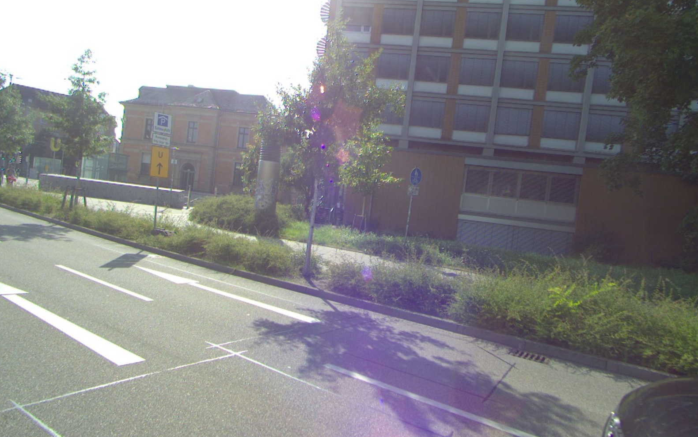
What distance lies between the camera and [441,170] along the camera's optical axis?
78.7 ft

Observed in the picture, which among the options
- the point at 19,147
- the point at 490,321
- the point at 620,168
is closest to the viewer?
the point at 490,321

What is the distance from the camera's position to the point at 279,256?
32.2 feet

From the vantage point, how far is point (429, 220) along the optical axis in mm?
24089

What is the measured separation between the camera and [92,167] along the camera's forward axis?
1738 inches

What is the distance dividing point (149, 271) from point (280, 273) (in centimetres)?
264

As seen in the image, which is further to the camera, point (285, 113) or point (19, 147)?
point (19, 147)

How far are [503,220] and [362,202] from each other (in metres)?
7.60

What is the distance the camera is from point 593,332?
19.9 feet

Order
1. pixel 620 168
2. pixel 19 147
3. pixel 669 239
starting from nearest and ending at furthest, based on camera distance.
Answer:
1. pixel 620 168
2. pixel 669 239
3. pixel 19 147

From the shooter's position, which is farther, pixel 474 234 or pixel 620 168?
pixel 474 234

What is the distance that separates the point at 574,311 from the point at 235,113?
49.1 meters

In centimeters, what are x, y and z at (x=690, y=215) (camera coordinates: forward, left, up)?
(2139, -1638, 16)

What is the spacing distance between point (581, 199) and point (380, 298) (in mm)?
18680

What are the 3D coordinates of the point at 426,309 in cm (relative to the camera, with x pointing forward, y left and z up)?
(756, -134, -151)

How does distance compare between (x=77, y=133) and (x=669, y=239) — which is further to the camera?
(x=669, y=239)

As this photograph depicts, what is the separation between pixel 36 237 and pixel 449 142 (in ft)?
98.8

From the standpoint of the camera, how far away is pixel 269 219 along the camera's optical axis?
705 inches

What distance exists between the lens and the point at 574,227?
22.8 meters

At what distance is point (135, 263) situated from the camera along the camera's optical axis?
9.22 metres

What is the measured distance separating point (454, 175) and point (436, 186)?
44.0 inches

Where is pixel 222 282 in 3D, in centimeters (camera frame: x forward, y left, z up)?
(843, 247, -120)

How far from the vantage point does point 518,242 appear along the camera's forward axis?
23.3m
